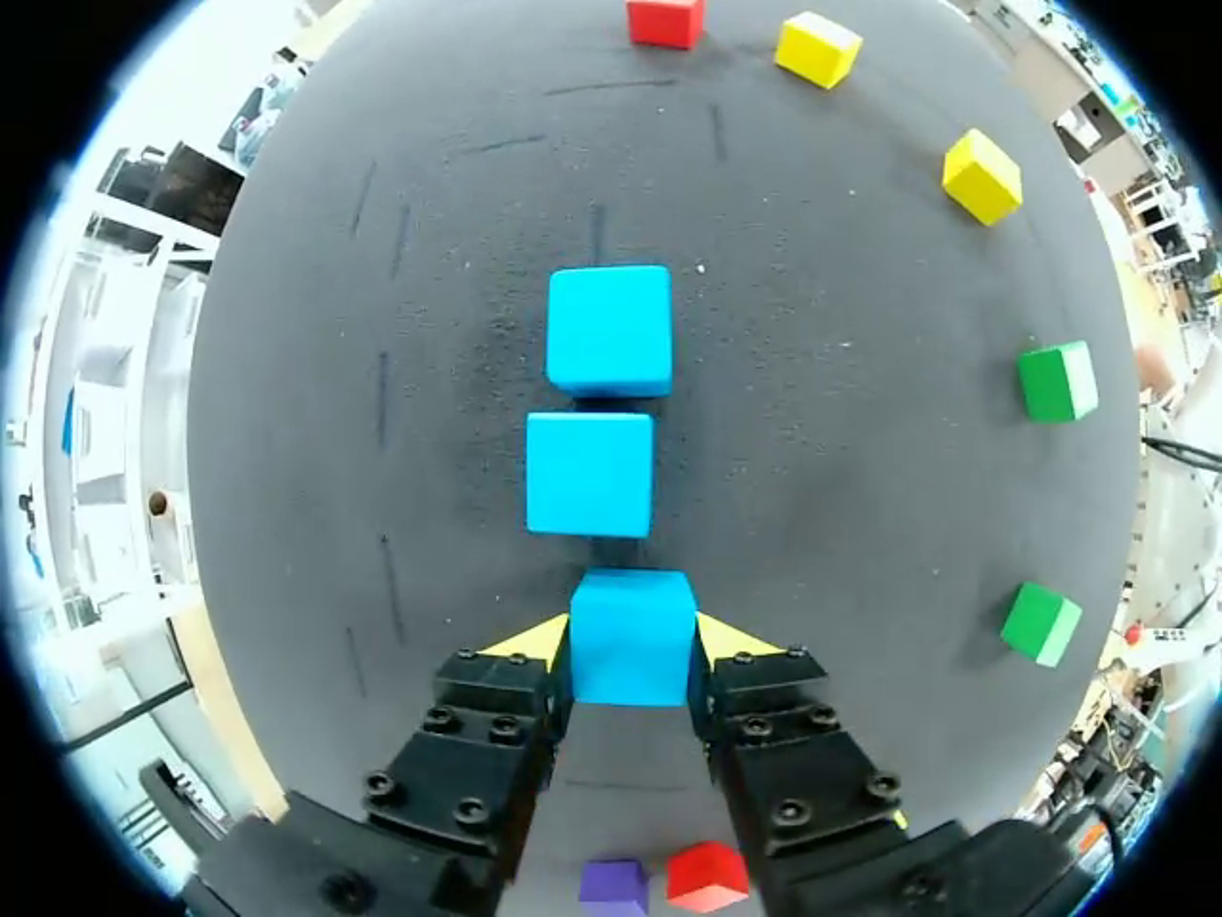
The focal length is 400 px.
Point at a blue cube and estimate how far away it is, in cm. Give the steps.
Pixel: (608, 314)
Edge pixels: (548, 331), (671, 331)
Size in pixels = 671 - 548 = 123 px
Physical size ~ 3.0 cm
Depth = focal length * physical size / size in pixels = 400 * 3.0 / 123 = 9.8 cm
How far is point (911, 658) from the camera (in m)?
0.12
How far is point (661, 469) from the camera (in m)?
0.12
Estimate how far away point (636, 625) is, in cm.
9.1
